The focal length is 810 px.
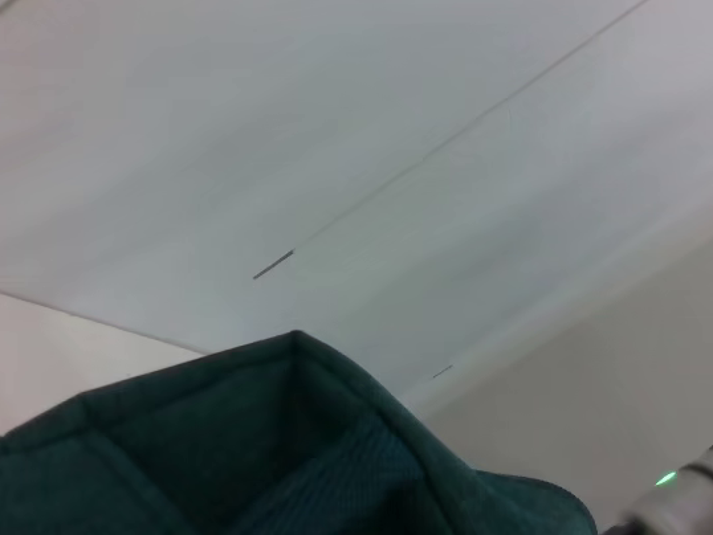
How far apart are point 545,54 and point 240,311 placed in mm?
351

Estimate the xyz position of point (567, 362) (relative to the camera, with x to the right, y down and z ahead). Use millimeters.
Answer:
(402, 181, 1560)

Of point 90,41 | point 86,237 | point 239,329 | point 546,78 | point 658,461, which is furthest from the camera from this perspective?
point 658,461

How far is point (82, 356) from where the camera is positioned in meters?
0.595

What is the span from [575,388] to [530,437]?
0.127 metres

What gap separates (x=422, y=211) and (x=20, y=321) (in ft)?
1.210

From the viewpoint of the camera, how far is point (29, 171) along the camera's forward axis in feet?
1.480

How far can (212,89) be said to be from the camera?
467 mm

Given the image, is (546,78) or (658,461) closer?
(546,78)

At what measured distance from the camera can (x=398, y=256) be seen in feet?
2.714

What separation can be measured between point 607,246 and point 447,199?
0.506m

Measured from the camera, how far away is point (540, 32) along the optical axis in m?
0.592

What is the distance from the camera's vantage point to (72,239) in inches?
20.70

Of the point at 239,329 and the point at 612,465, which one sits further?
the point at 612,465

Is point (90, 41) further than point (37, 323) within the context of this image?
No

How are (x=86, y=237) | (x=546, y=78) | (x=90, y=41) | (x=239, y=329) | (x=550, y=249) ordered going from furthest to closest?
(x=550, y=249)
(x=239, y=329)
(x=546, y=78)
(x=86, y=237)
(x=90, y=41)

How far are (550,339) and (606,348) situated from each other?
101 millimetres

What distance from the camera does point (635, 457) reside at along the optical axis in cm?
152.0

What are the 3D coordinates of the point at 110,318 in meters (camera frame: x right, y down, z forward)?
(-0.198, 0.041, 0.646)

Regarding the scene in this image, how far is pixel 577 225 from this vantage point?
1029mm

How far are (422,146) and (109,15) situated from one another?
31.4 cm

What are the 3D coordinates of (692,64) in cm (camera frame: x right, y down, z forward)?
(31.5, -19.1, 77.8)

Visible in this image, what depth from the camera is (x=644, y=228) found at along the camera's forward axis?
3.927 ft
